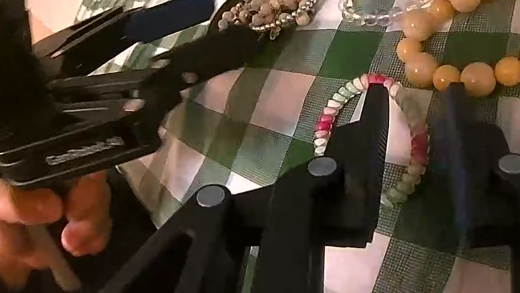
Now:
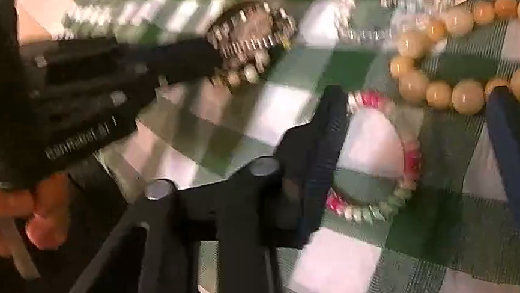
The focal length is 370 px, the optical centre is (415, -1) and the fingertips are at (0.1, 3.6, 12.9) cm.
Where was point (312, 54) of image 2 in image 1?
[316, 38]
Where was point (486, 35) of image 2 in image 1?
[494, 10]
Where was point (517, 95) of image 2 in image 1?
out of view
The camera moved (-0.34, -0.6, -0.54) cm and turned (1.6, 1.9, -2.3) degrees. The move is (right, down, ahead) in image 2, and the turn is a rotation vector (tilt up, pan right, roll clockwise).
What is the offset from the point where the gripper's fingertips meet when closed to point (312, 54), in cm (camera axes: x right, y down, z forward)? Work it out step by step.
In image 1: (316, 38)
Lens distortion: too large to triangulate
Depth ≈ 18.8 cm
Right of the camera ≈ -5.4 cm
Down from the camera ≈ 2.9 cm
Offset = (right, down, depth) - fingertips = (-5.4, 2.9, 18.8) - (0.1, 3.6, 12.9) = (-5.5, -0.7, 5.9) cm
Would the fingertips close on that exact spot? no
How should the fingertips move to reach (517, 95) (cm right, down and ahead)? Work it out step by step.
In image 1: out of view, so can't triangulate
Depth ≈ 12.6 cm
Right of the camera ≈ 3.7 cm
Down from the camera ≈ 3.4 cm
Offset = (right, down, depth) - fingertips = (3.7, 3.4, 12.6) - (0.1, 3.6, 12.9) = (3.6, -0.2, -0.3) cm
Would the fingertips close on that exact spot? maybe
